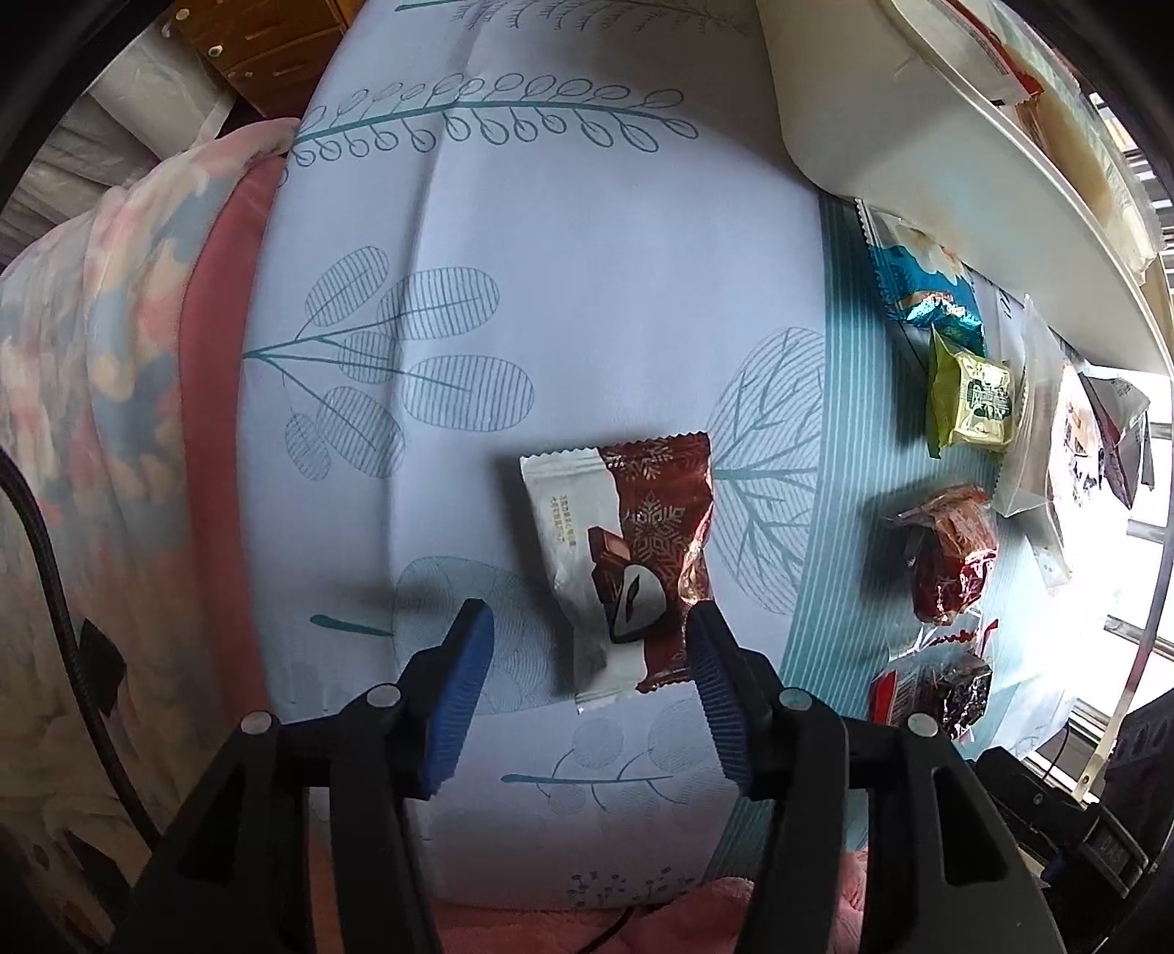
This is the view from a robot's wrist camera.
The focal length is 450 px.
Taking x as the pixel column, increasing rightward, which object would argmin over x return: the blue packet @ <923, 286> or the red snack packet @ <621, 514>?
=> the red snack packet
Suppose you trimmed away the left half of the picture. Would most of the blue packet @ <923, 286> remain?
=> yes
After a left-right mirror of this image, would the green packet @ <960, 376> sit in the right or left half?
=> left
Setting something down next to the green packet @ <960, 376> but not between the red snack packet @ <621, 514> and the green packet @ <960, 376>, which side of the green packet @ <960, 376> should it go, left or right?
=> right
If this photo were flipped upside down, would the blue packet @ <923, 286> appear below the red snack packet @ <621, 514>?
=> yes
